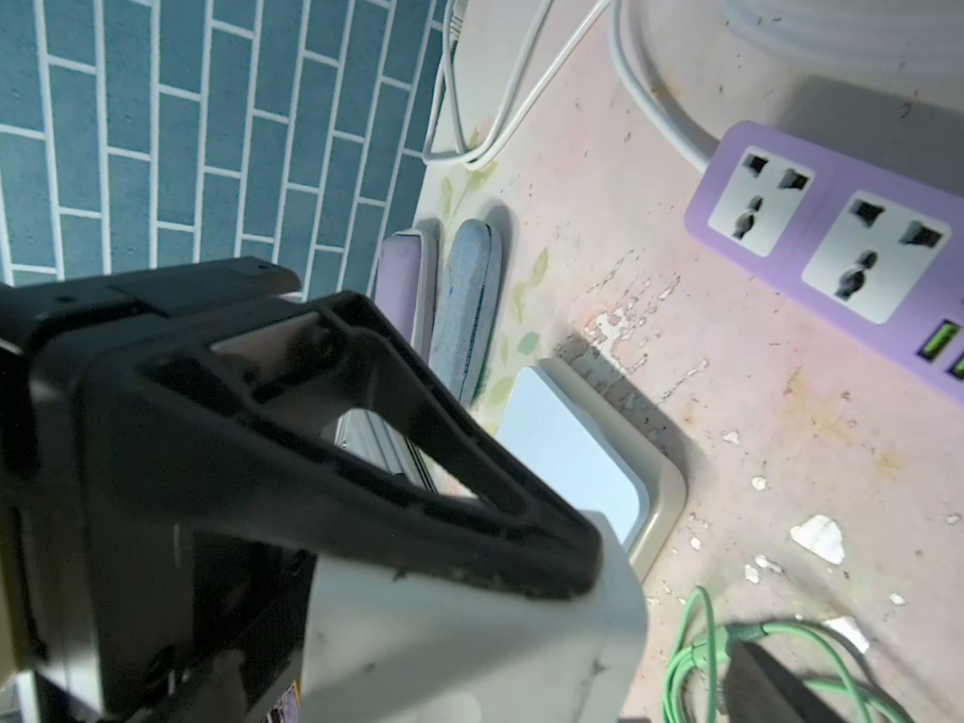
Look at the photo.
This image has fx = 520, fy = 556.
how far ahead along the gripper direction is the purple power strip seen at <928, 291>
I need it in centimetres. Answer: 9.8 cm
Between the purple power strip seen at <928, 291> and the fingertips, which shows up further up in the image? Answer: the purple power strip seen at <928, 291>
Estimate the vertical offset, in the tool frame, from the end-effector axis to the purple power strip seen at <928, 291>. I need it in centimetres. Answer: up 3.5 cm
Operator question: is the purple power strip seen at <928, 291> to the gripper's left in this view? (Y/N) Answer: N
